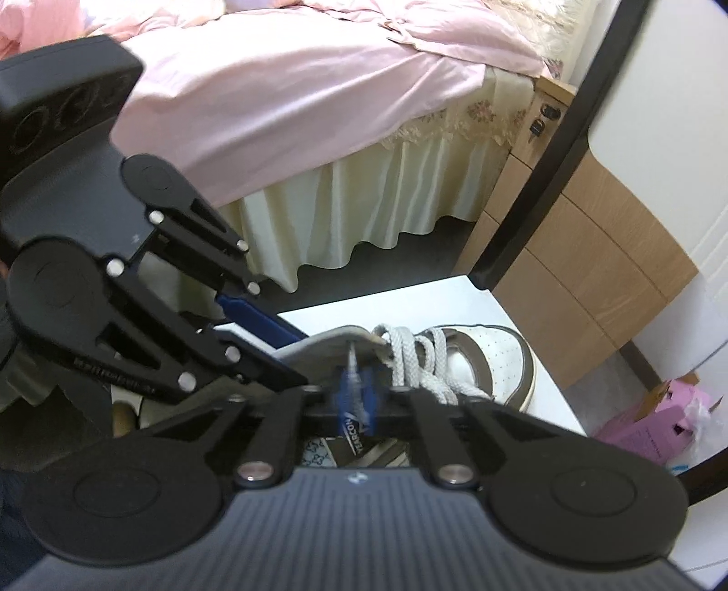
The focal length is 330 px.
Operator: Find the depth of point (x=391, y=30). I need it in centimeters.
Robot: 46.0 cm
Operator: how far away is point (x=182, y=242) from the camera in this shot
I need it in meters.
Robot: 0.147 m
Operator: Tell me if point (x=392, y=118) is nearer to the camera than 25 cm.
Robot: no
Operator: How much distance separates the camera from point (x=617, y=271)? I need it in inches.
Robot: 17.7 in
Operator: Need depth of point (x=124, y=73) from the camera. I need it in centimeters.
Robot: 9.3 cm
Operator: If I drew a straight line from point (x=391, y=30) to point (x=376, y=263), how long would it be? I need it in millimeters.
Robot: 509 mm
